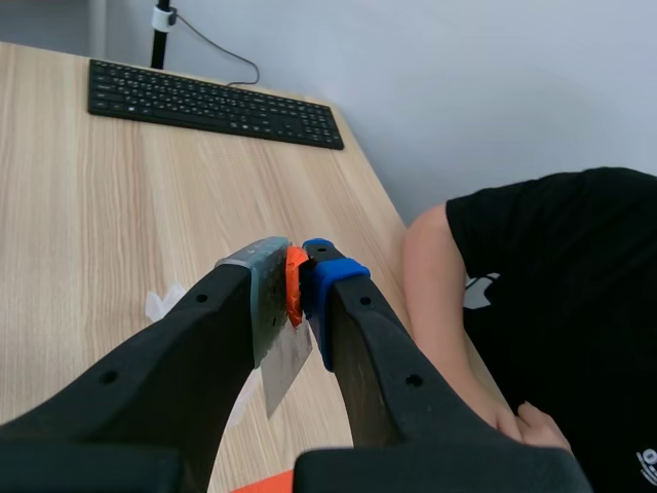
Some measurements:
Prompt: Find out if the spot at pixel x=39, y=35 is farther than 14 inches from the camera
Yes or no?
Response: Yes

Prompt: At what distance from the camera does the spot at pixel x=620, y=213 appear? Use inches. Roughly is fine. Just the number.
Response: 18

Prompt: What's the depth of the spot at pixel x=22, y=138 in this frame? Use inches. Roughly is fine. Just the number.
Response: 19

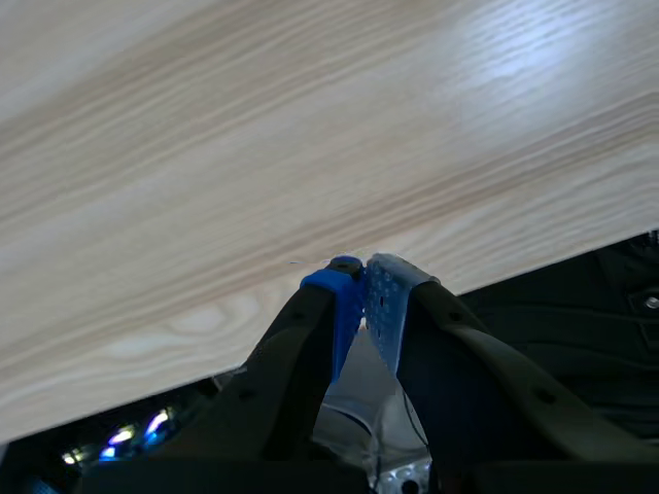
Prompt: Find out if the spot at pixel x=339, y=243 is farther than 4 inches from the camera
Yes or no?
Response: Yes

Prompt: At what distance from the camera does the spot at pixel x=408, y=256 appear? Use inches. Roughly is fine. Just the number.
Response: 7

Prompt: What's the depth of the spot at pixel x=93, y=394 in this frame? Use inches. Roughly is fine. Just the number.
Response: 9

